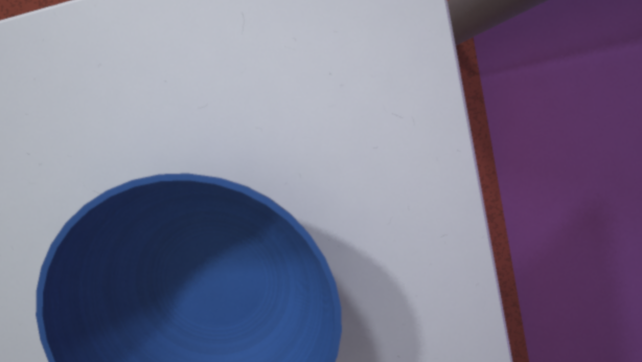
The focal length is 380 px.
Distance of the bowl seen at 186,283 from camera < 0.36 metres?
Yes.
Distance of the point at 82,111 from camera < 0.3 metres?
Yes.
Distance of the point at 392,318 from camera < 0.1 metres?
No.
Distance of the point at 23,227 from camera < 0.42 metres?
Yes.
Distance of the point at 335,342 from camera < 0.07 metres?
No.
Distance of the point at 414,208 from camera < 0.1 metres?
No.
